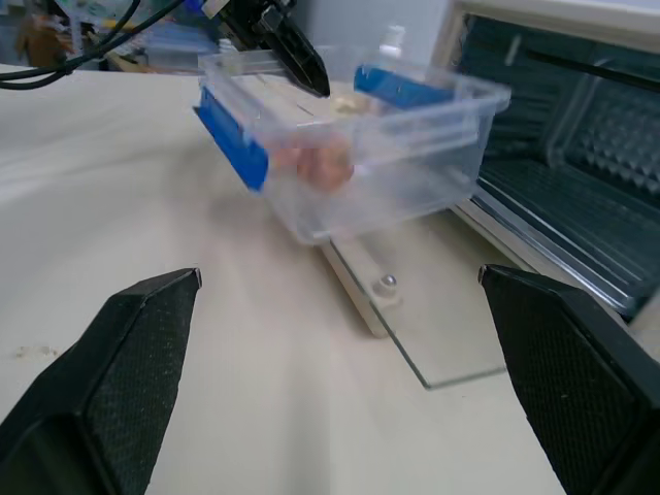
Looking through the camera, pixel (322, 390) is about 8.2 in away.
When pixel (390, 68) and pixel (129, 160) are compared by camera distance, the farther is pixel (129, 160).
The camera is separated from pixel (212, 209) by 13.3 in.
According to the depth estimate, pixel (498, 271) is 3.7 in from the camera.
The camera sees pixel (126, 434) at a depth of 2.5 in.
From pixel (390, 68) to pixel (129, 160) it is 10.0 in.
